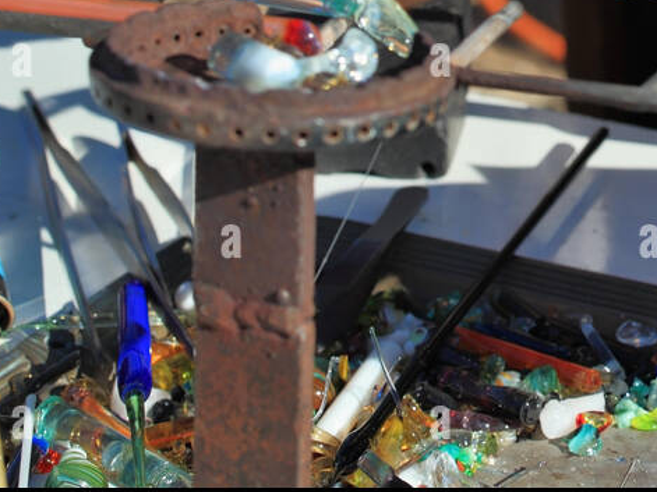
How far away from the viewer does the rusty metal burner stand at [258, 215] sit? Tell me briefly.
Approximately 66.8 cm.
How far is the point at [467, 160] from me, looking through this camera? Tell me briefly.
About 98.0 cm.
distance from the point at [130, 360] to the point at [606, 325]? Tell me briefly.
15.6 cm
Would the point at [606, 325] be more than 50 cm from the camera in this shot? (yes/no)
Yes
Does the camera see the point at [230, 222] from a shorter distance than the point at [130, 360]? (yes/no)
Yes
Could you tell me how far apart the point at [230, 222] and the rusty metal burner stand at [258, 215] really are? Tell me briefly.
Best guess: 0.7 cm.
